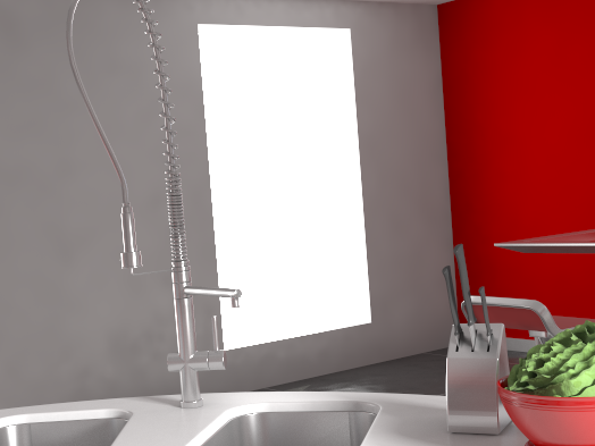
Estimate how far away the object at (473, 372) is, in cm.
178.2
